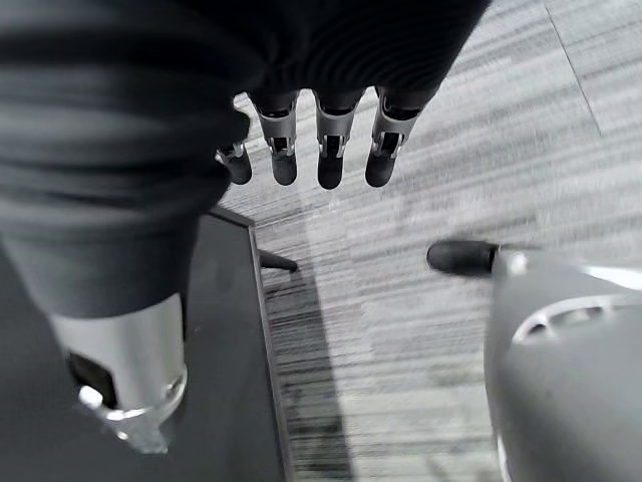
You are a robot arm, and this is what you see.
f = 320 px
Depth check: is the point at (427, 428) in front of the point at (122, 448) from the camera's point of view? no
I want to know how far the point at (377, 204) is from the point at (399, 140). Answer in a sentence. I'd say 51.9 cm.
camera to the point at (44, 356) distance pls
Tell me briefly. Around 19.4 cm.
Next: the point at (164, 326) or the point at (609, 189), which is closer to the camera? Answer in a sentence. The point at (164, 326) is closest.
For the log: distance between the point at (164, 326) and the point at (427, 428)? Answer in a sentence. It's about 60.9 cm.
How far apart are the point at (122, 448) and the point at (44, 356) in real space, point to point? Answer in a sentence. It's about 8.4 cm.
What's the range from the camera to the point at (399, 140)? Tell me briefly. 13.3 cm or so.
